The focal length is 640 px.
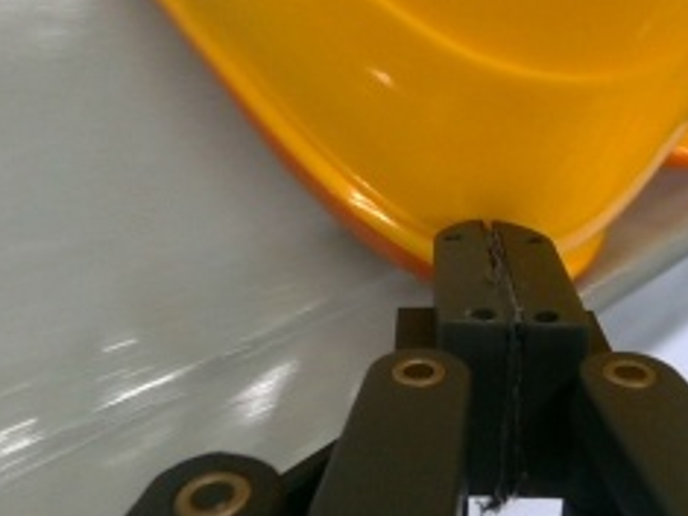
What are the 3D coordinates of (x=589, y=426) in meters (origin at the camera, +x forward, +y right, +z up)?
(0.070, 0.029, -0.020)

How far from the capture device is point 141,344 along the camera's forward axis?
21.5 centimetres

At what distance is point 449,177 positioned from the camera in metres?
0.168

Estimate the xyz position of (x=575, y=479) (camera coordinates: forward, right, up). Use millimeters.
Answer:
(80, 31, -30)

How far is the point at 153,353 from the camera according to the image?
21.4 cm

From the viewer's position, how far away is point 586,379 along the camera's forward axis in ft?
0.238

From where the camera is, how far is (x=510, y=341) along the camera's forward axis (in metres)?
0.082

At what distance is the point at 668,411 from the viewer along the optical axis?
0.064 m

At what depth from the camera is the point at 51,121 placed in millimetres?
244

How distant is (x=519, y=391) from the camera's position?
8.3 cm

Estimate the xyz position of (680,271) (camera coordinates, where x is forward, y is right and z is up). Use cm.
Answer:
(38.6, 21.9, -0.8)

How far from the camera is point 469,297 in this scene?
91mm
